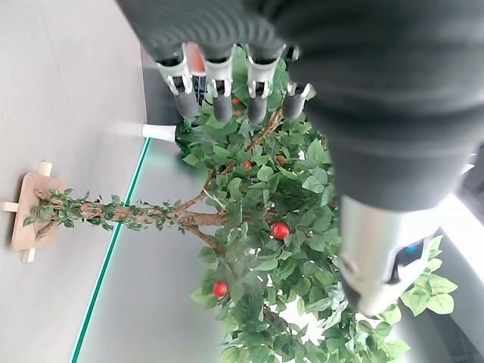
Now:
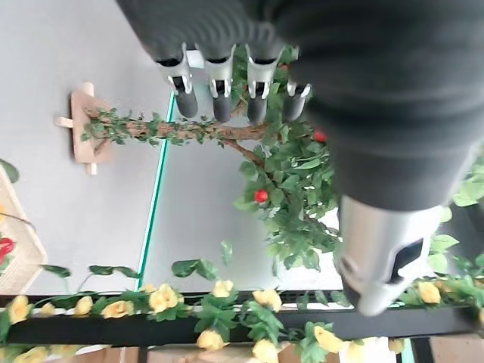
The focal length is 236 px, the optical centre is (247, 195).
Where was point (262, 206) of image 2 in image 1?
[220, 300]
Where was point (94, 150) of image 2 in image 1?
[36, 233]
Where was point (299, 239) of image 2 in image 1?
[258, 344]
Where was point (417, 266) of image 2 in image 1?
on the gripper
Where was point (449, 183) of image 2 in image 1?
on the gripper
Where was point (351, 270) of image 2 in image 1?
on the gripper
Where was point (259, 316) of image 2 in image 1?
out of view
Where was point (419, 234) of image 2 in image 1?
on the gripper
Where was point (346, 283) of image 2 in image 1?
on the gripper
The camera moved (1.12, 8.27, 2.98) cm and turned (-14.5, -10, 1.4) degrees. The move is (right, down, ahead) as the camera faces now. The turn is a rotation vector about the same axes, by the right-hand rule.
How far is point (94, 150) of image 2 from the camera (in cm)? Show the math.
Same point in image 1: (36, 233)
Lens distortion: small
Without the rotation = (36, 233) rotated by (14.5, 10, -1.4) degrees = (102, 176)
Shift in y = 176 - 150 = 26 px
Pixels from centre = 176 - 195 = -19 px
Depth = (focal length · move down - pixels from centre · move ahead) / shift = (236 · 8.27 - (-19) · 2.98) / 26 = (1951.72 - (-56.62)) / 26 = 2008.34 / 26 = 77.2 cm
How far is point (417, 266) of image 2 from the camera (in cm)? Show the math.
Same point in image 1: it moves with the camera, so can't triangulate
Estimated depth ≈ 6.6 cm
